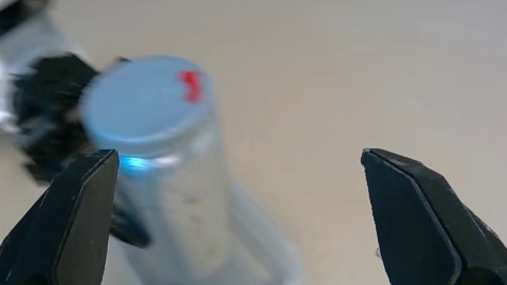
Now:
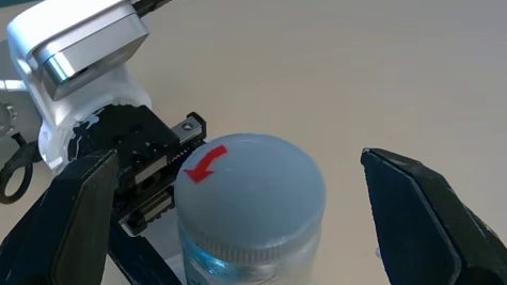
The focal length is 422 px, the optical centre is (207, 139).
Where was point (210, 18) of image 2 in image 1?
[161, 0]
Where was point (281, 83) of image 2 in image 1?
[230, 50]
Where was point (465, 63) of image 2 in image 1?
[401, 14]
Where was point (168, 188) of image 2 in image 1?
hidden
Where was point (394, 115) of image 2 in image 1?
[336, 66]
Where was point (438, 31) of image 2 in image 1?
out of view
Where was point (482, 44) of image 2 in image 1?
out of view
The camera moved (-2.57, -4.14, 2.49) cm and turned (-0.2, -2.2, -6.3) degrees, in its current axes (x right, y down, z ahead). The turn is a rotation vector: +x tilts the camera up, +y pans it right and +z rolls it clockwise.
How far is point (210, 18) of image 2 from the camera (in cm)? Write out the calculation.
Same point in image 1: (161, 0)
Lens distortion: small
Without the rotation = (161, 0) rotated by (0.2, 2.2, 6.3) degrees = (193, -5)
Parallax in y = -5 − 18 = -23 px
Pixels from centre = -5 − 139 = -144 px
Depth = (focal length × move down − pixels from centre × move ahead) ÷ parallax = (422 × (-4.14) − (-144) × 2.49) ÷ (-23) = (-1747.08 − (-358.56)) ÷ (-23) = -1388.52 ÷ (-23) = 60.4 cm
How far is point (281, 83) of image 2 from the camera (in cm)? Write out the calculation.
Same point in image 1: (230, 50)
Lens distortion: small
Without the rotation = (230, 50) rotated by (0.2, 2.2, 6.3) degrees = (256, 52)
Parallax in y = 52 − 83 = -31 px
Pixels from centre = 52 − 139 = -87 px
Depth = (focal length × move down − pixels from centre × move ahead) ÷ parallax = (422 × (-4.14) − (-87) × 2.49) ÷ (-31) = (-1747.08 − (-216.63)) ÷ (-31) = -1530.45 ÷ (-31) = 49.4 cm
